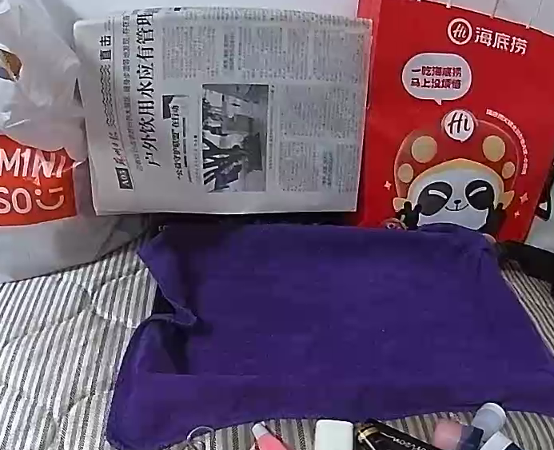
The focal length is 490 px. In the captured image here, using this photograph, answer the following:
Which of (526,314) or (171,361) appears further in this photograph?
(526,314)

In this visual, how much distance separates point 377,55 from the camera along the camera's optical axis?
17.25 inches

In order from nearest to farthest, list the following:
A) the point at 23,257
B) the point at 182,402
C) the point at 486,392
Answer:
the point at 182,402 → the point at 486,392 → the point at 23,257

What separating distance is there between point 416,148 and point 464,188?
7.1cm

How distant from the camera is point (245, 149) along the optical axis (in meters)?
0.462

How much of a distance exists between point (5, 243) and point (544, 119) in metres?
0.560

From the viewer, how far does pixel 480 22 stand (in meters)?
0.426

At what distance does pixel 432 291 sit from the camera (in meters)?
0.474

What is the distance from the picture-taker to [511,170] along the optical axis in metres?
0.496

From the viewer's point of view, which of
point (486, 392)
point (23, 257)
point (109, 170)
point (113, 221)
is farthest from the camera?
point (113, 221)

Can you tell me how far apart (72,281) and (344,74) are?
0.333 m

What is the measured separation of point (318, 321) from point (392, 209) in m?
0.162

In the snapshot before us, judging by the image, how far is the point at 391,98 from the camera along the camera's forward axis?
0.462m

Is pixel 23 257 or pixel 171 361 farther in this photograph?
pixel 23 257

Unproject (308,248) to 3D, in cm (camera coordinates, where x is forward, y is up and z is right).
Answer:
(49.4, -2.3, 3.1)

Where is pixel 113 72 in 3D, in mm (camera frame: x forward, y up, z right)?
(417, 145, -144)

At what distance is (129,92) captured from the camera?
423mm

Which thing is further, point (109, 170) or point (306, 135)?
point (306, 135)

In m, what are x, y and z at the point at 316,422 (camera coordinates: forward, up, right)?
(0.329, -0.139, 0.029)

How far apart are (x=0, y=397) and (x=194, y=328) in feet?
0.570

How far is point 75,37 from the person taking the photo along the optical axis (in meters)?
0.402

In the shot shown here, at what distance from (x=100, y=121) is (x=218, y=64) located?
11.8 centimetres

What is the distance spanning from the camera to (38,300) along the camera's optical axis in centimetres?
43.1
